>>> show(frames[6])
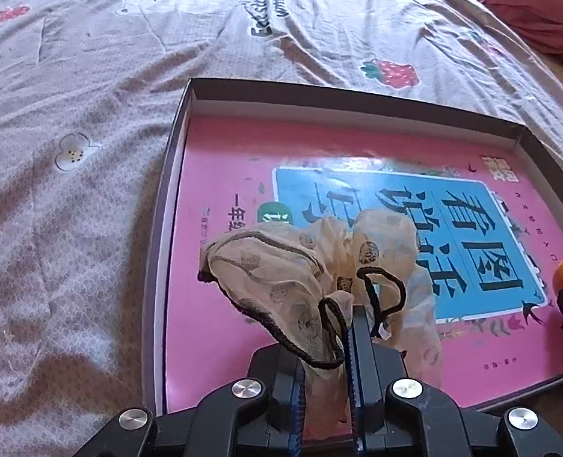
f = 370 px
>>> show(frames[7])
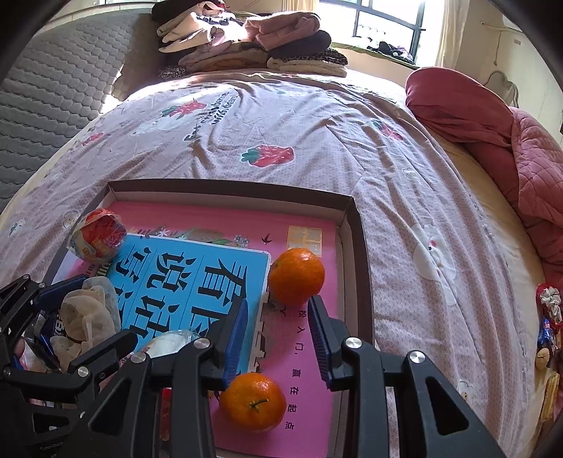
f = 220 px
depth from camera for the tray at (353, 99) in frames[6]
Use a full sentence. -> The range from the camera to the tray at (353, 99) in frames[6] is 264 mm.
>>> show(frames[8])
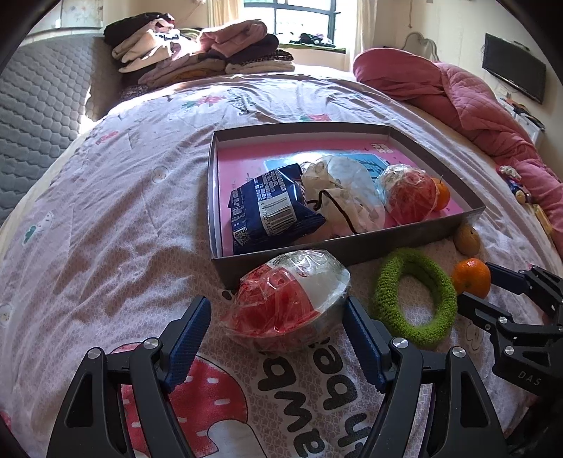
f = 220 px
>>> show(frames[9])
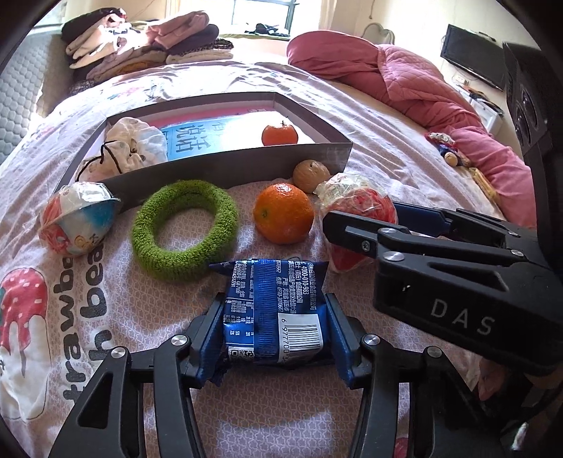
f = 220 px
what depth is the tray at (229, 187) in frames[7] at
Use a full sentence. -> The tray at (229, 187) in frames[7] has a depth from the camera of 208 mm.
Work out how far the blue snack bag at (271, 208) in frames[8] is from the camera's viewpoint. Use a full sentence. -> The distance from the camera to the blue snack bag at (271, 208) in frames[8] is 142 mm.
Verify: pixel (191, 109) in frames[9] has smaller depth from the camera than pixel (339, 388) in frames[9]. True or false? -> false
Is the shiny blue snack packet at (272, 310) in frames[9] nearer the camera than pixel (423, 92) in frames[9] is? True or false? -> true
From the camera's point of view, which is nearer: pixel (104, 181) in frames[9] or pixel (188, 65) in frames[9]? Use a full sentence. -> Of pixel (104, 181) in frames[9] and pixel (188, 65) in frames[9], nearest the camera position is pixel (104, 181) in frames[9].
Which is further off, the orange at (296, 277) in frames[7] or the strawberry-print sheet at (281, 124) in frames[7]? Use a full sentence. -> Between the orange at (296, 277) in frames[7] and the strawberry-print sheet at (281, 124) in frames[7], the object deeper in the scene is the strawberry-print sheet.
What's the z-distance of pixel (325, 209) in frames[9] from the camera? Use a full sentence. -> In camera coordinates, pixel (325, 209) in frames[9] has a depth of 135 mm.
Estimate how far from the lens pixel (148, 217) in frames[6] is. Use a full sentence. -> The picture puts pixel (148, 217) in frames[6] at a depth of 197 mm.
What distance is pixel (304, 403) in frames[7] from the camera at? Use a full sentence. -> Seen from the camera, pixel (304, 403) in frames[7] lies at a depth of 115 mm.
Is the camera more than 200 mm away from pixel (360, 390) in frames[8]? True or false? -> false
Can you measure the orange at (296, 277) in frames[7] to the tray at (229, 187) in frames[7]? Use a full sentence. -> The distance of the orange at (296, 277) in frames[7] from the tray at (229, 187) in frames[7] is about 124 mm.
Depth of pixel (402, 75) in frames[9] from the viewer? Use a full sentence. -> The distance from the camera to pixel (402, 75) in frames[9] is 464 mm.
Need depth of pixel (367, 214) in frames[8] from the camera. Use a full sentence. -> Pixel (367, 214) in frames[8] is at a depth of 151 mm.
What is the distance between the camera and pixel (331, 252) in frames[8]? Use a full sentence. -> Pixel (331, 252) in frames[8] sits 139 mm from the camera.
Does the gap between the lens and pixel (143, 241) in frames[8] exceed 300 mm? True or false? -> false
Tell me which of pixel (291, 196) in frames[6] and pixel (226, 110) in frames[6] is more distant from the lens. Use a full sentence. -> Looking at pixel (291, 196) in frames[6] and pixel (226, 110) in frames[6], the one further back is pixel (226, 110) in frames[6].
